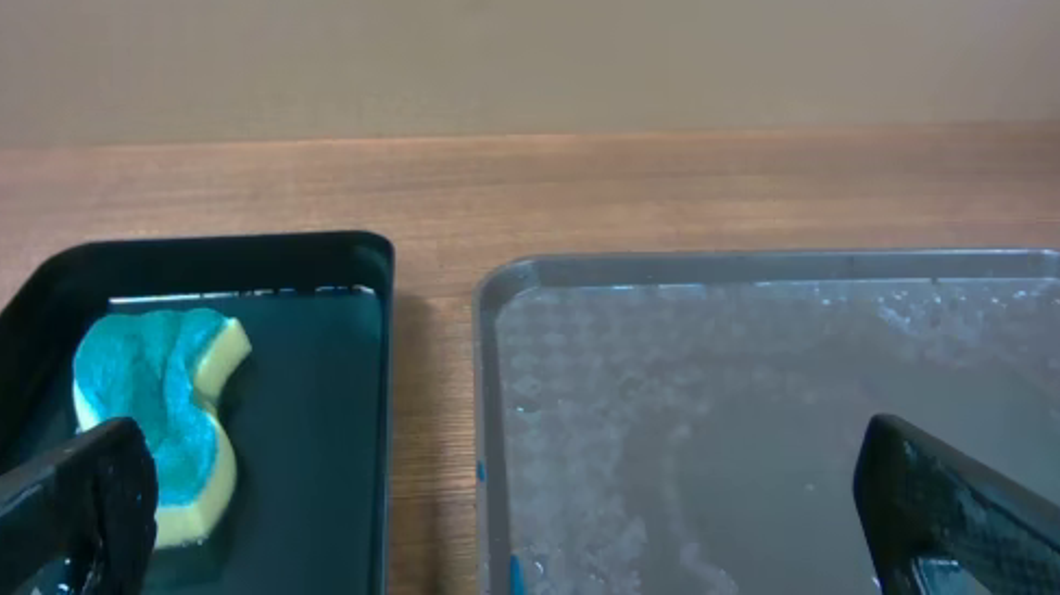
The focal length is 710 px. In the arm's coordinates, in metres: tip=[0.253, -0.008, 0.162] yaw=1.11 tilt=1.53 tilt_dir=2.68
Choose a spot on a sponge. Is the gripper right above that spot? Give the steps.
Sponge: pixel (155, 359)
Spot straight below the gripper: below the image
Error right in the image ≈ -0.155 m
Error up in the image ≈ 0.178 m
Image right, in the arm's axes = (cos(yaw), sin(yaw)) = (cos(1.11), sin(1.11)) = (0.445, 0.896)
Image up, in the arm's axes = (-sin(yaw), cos(yaw)) = (-0.896, 0.445)
Move = error right × image right + error up × image up = -0.155 × (0.445, 0.896) + 0.178 × (-0.896, 0.445) = (-0.228, -0.060) m
Target = tip + move = (0.253, -0.008) + (-0.228, -0.060) = (0.025, -0.068) m
Length of the move = √((-0.228)² + (-0.060)²) = 0.236 m
Lined up (within 0.02 m)? 0.236 ≥ 0.02, so no
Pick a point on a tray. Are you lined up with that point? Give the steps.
Tray: pixel (691, 374)
Spot straight below the gripper: below the image
Error right in the image ≈ 0.099 m
Error up in the image ≈ 0.208 m
Image right, in the arm's axes = (cos(yaw), sin(yaw)) = (cos(1.11), sin(1.11)) = (0.445, 0.896)
Image up, in the arm's axes = (-sin(yaw), cos(yaw)) = (-0.896, 0.445)
Move = error right × image right + error up × image up = 0.099 × (0.445, 0.896) + 0.208 × (-0.896, 0.445) = (-0.142, 0.181) m
Target = tip + move = (0.253, -0.008) + (-0.142, 0.181) = (0.111, 0.173) m
Length of the move = √((-0.142)² + 0.181²) = 0.230 m
Lined up (within 0.02 m)? 0.230 ≥ 0.02, so no
